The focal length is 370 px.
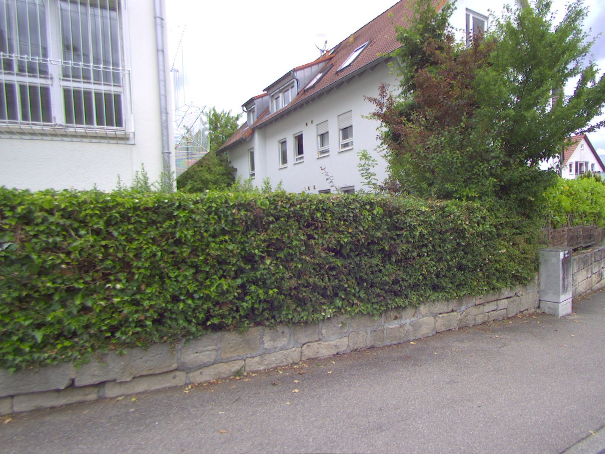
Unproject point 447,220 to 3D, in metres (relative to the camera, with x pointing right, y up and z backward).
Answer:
(1.92, 0.08, -4.83)

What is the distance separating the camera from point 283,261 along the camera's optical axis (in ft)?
11.9

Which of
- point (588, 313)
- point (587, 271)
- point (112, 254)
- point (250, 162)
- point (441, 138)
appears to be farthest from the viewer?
point (250, 162)

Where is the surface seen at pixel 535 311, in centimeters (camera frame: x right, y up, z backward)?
(391, -136, -599)

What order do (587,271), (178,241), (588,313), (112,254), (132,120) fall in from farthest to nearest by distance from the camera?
(587,271) > (588,313) > (132,120) > (178,241) > (112,254)

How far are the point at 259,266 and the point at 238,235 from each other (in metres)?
0.33

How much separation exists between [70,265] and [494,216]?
526 centimetres

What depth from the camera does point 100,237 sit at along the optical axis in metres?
2.93

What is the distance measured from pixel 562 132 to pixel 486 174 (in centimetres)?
164

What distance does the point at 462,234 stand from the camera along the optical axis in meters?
4.86

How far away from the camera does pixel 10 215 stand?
8.95 feet

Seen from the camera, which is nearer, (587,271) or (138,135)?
(138,135)

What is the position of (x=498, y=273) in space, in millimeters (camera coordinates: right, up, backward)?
(2941, -670, -5408)

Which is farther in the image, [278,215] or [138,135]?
[138,135]

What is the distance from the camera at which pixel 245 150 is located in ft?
71.5

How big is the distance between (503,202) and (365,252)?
2.87 metres

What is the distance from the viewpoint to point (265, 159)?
68.0 feet

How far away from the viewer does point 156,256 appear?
3065mm

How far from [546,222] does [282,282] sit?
677 centimetres

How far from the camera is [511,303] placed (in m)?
5.69

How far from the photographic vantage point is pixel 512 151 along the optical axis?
5.87 metres

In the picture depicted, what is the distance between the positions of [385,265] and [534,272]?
11.5 feet

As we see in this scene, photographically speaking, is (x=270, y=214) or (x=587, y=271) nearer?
(x=270, y=214)
